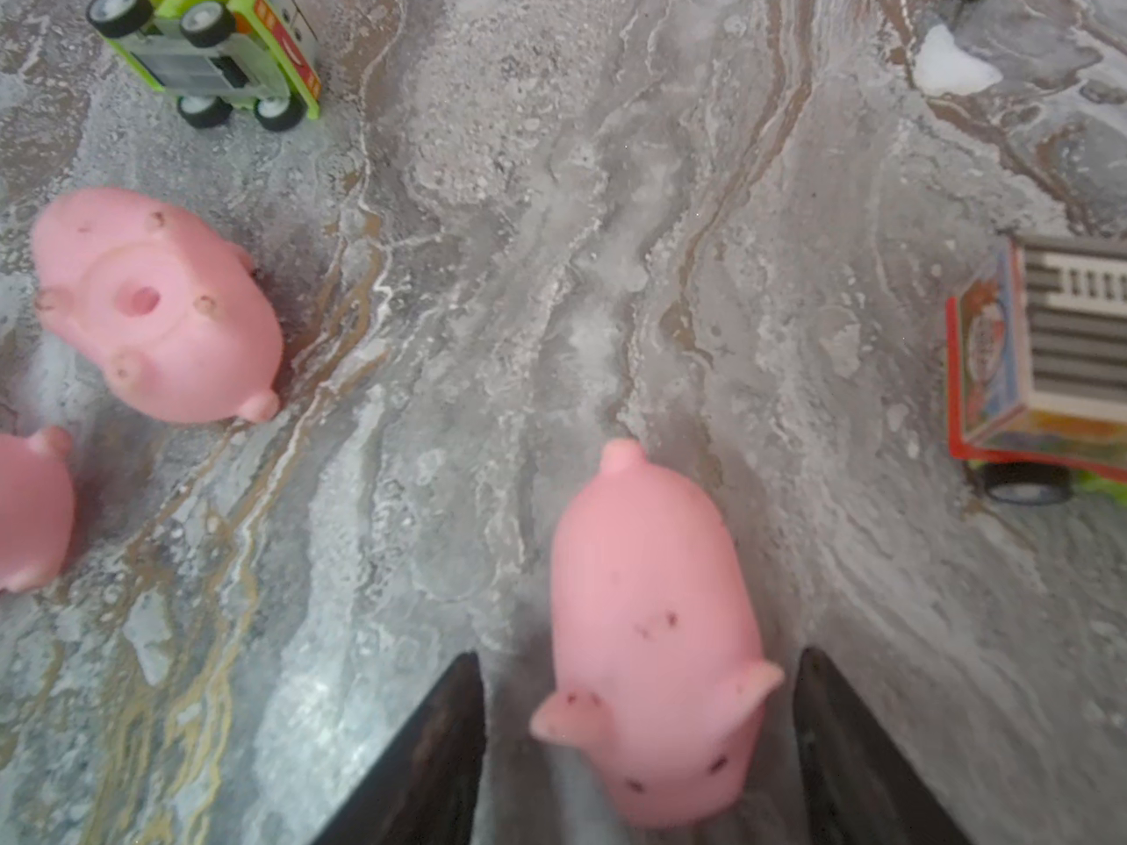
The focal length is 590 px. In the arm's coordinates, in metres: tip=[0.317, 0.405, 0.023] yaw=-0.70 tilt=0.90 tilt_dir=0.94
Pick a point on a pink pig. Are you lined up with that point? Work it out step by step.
Pink pig: pixel (643, 556)
Going straight down, the gripper lands at: (634, 688)
Gap right in the image ≈ 0.002 m
Gap up in the image ≈ 0.018 m
Image right, in the arm's axes = (cos(yaw), sin(yaw)) = (cos(-0.70), sin(-0.70)) = (0.765, -0.644)
Image up, in the arm's axes = (-sin(yaw), cos(yaw)) = (0.644, 0.765)
Move = gap right × image right + gap up × image up = 0.002 × (0.765, -0.644) + 0.018 × (0.644, 0.765) = (0.013, 0.012) m
Target = tip + move = (0.317, 0.405) + (0.013, 0.012) = (0.330, 0.417) m
Length of the move = √(0.013² + 0.012²) = 0.018 m
Lined up (within 0.02 m)? 0.018 < 0.02, so yes
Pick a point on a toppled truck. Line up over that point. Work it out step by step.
Toppled truck: pixel (212, 38)
Going straight down, the gripper lands at: (634, 688)
Gap right in the image ≈ -0.095 m
Gap up in the image ≈ 0.120 m
Image right, in the arm's axes = (cos(yaw), sin(yaw)) = (cos(-0.70), sin(-0.70)) = (0.765, -0.644)
Image up, in the arm's axes = (-sin(yaw), cos(yaw)) = (0.644, 0.765)
Move = gap right × image right + gap up × image up = -0.095 × (0.765, -0.644) + 0.120 × (0.644, 0.765) = (0.005, 0.153) m
Target = tip + move = (0.317, 0.405) + (0.005, 0.153) = (0.322, 0.558) m
Length of the move = √(0.005² + 0.153²) = 0.153 m
Lined up already (within 0.02 m)? 0.153 ≥ 0.02, so no
